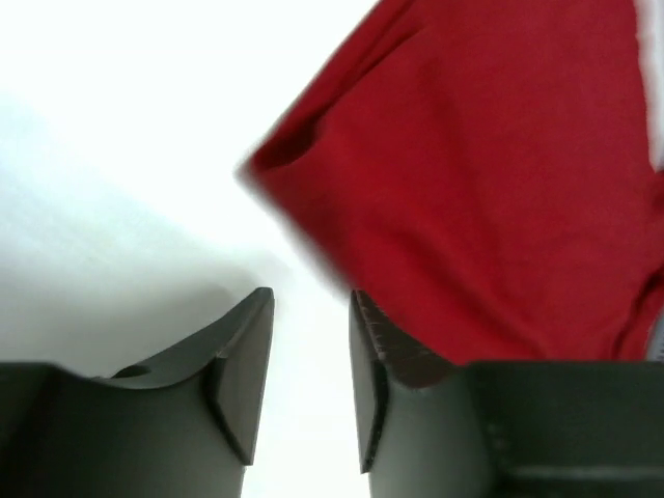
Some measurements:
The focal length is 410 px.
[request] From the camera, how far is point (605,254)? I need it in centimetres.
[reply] Roughly 41.5 centimetres from the viewpoint.
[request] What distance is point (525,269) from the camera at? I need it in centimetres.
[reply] Depth: 31.4 centimetres.
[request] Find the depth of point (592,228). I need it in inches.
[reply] The depth is 15.1 inches.
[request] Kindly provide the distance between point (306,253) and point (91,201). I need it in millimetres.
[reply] ~87 millimetres
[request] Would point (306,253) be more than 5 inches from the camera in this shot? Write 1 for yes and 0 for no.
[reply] 1
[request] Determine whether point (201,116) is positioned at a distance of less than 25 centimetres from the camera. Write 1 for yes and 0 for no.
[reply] 1
